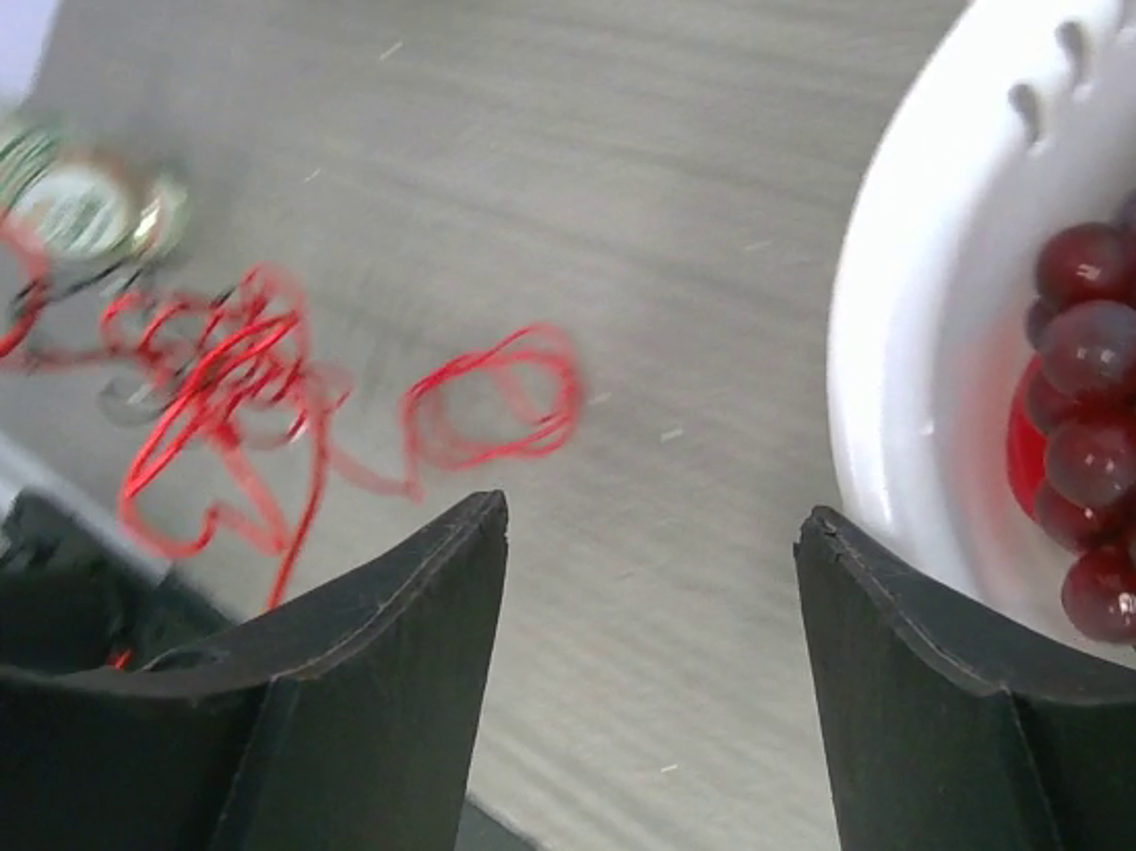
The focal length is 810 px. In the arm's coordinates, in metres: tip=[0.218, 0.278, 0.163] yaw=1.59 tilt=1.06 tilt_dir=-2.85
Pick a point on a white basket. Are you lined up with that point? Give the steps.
White basket: pixel (1021, 135)
Spot straight below the gripper: (838, 525)
Error right in the image ≈ 0.066 m
Error up in the image ≈ 0.078 m
Image right, in the arm's axes = (cos(yaw), sin(yaw)) = (cos(1.59), sin(1.59)) = (-0.019, 1.000)
Image up, in the arm's axes = (-sin(yaw), cos(yaw)) = (-1.000, -0.019)
Move = error right × image right + error up × image up = 0.066 × (-0.019, 1.000) + 0.078 × (-1.000, -0.019) = (-0.079, 0.065) m
Target = tip + move = (0.218, 0.278) + (-0.079, 0.065) = (0.139, 0.343) m
Length of the move = √((-0.079)² + 0.065²) = 0.102 m
Lined up (within 0.02 m)? 0.102 ≥ 0.02, so no
